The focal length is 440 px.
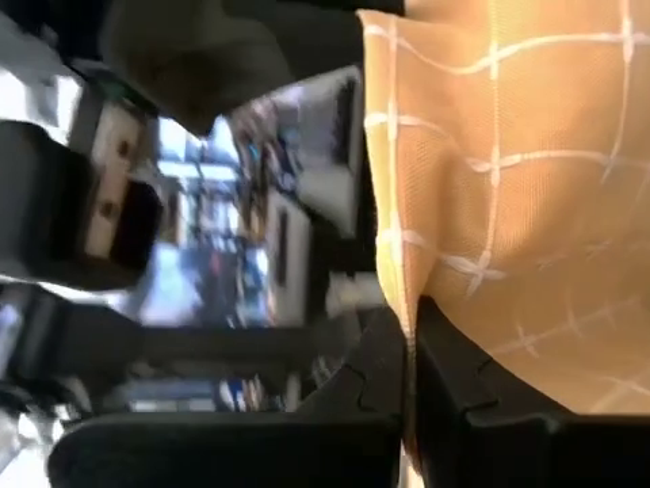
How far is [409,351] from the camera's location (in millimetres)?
84

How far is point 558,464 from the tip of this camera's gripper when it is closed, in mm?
73

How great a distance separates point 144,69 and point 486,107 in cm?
11.9

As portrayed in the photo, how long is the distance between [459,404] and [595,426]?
0.030 metres

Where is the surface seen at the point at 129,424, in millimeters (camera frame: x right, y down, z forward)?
(-16, 15, 37)

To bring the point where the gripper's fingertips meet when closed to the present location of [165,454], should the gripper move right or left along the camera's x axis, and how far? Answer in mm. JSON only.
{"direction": "left", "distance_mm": 34}

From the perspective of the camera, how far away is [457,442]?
0.064 m

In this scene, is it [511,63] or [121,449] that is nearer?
[121,449]

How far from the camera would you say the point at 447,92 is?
4.22 inches

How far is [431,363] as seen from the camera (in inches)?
2.98

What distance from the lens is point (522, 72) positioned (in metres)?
0.114

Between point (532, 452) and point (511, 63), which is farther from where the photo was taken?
point (511, 63)

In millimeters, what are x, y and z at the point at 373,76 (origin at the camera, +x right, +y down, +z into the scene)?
(11, -37, 96)

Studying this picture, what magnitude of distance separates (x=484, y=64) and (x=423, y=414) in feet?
0.291

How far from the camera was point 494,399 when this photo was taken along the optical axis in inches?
2.34

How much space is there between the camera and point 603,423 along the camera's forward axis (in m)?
0.033

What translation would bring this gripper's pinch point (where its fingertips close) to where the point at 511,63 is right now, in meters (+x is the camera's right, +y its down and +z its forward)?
(0.030, -0.069, 0.006)

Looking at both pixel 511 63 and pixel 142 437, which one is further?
pixel 511 63

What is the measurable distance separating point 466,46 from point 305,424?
108 millimetres

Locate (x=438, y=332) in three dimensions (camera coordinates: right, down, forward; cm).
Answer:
(2.3, 1.8, 8.5)

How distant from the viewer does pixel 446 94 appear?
10.7 centimetres

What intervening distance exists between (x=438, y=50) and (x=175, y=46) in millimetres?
101

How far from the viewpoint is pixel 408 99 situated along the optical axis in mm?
99

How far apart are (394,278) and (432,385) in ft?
0.089
